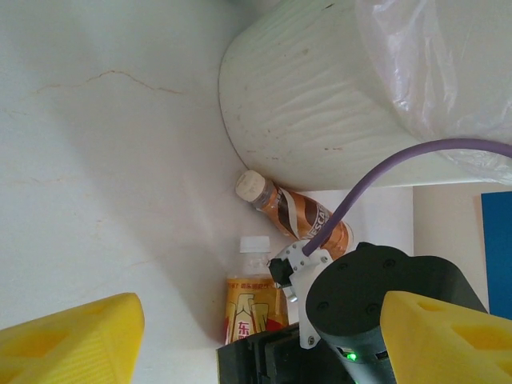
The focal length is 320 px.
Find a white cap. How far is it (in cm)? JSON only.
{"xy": [254, 245], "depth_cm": 31.8}
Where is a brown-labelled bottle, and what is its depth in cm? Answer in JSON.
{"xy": [298, 217], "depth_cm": 34.9}
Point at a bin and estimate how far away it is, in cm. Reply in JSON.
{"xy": [320, 105], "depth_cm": 23.8}
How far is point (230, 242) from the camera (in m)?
0.340
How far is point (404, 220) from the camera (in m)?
0.693
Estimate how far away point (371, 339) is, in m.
0.127
